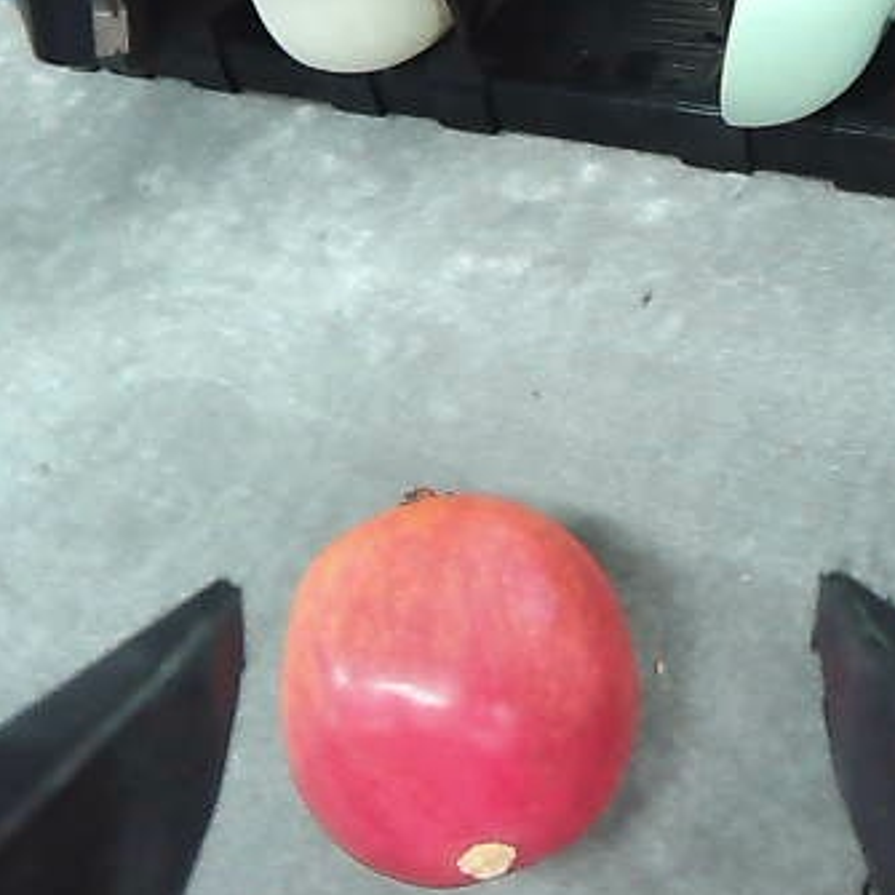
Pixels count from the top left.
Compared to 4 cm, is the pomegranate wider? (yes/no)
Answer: Yes.
